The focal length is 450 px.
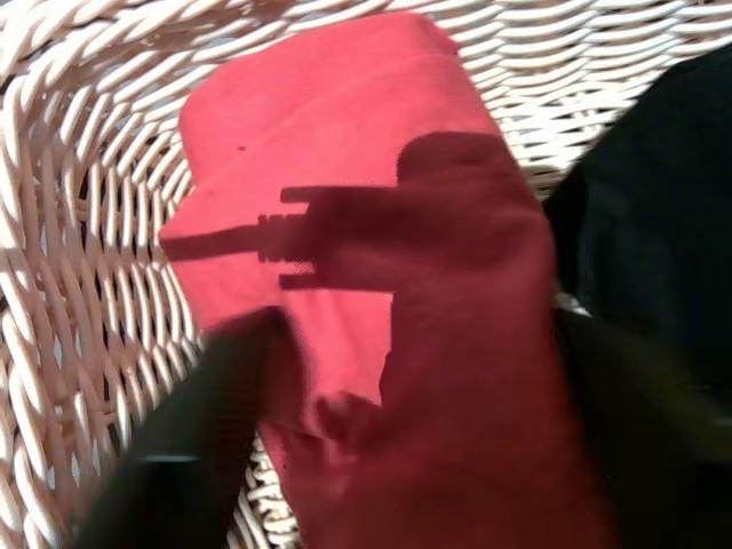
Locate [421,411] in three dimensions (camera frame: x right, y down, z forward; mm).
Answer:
(13, 30, 103)

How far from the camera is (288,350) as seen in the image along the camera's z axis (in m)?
0.113

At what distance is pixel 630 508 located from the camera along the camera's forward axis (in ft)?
0.283

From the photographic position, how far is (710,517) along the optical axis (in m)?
0.071

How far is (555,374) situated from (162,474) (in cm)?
8.3

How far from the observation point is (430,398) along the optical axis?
0.103 m

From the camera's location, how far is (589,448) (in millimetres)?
97

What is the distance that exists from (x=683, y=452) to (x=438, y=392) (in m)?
0.046

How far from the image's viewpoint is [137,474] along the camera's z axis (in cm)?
7.1

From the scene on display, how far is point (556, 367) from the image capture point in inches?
4.04

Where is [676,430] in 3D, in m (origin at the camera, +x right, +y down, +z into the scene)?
(0.054, 0.026, 0.075)

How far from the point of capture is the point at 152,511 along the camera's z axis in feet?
0.232

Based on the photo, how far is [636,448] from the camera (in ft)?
0.276

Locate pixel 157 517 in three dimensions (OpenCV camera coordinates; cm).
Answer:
(-3.3, 3.9, 7.2)
